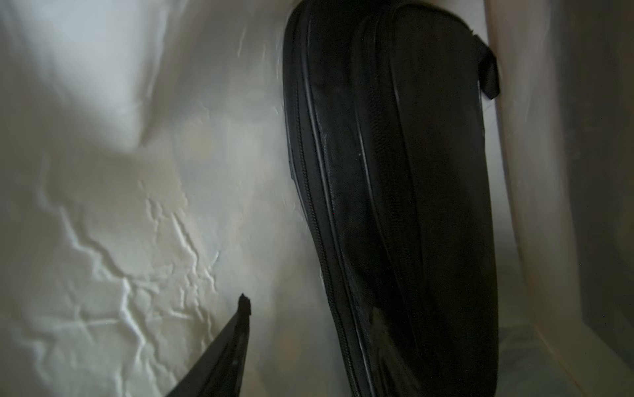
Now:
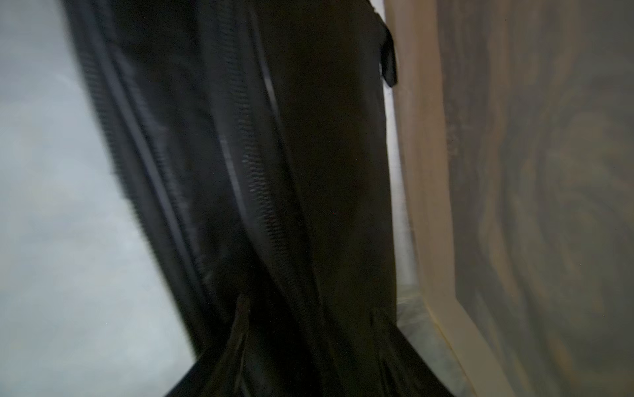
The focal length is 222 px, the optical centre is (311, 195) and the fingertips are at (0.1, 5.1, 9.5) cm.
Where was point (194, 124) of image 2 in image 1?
[341, 127]
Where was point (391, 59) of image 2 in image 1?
[493, 72]
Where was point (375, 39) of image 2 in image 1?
[474, 58]
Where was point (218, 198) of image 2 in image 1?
[353, 181]
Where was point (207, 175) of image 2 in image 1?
[346, 164]
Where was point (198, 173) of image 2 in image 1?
[342, 161]
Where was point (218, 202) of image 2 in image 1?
[352, 183]
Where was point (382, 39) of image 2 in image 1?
[481, 57]
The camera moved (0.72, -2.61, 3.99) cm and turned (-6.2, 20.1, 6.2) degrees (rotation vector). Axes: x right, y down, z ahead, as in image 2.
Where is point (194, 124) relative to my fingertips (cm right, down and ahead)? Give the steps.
Same point in image 1: (341, 127)
Lens distortion: small
Without the rotation = (341, 127) rotated by (6.2, -20.1, -6.2) degrees = (252, 99)
Disparity in x = 252 - 194 = 58 px
Pixels from centre = 252 - 311 = -59 px
Depth = (focal length * move right - pixels from centre * move ahead) / disparity = (222 * 0.72 - (-59) * 3.99) / 58 = (159.84 - (-235.41)) / 58 = 395.25 / 58 = 6.8 cm
Right of the camera: about -3.6 cm
Down from the camera: about -2.0 cm
Offset = (right, down, depth) - fingertips = (-3.6, -2.0, 6.8) - (0.1, 5.1, 9.5) = (-3.7, -7.1, -2.7) cm
Between the fingers? no
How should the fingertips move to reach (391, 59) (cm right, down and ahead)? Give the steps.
Same point in image 1: (493, 72)
Lens distortion: small
Without the rotation = (493, 72) rotated by (6.2, -20.1, -6.2) degrees = (383, 52)
Disparity in x = 383 - 391 = -8 px, too small to triangulate
Depth by eye: about 23.3 cm
Right of the camera: about 8.5 cm
Down from the camera: about -13.2 cm
Offset = (right, down, depth) - fingertips = (8.5, -13.2, 23.3) - (0.1, 5.1, 9.5) = (8.4, -18.3, 13.8) cm
Between the fingers? no
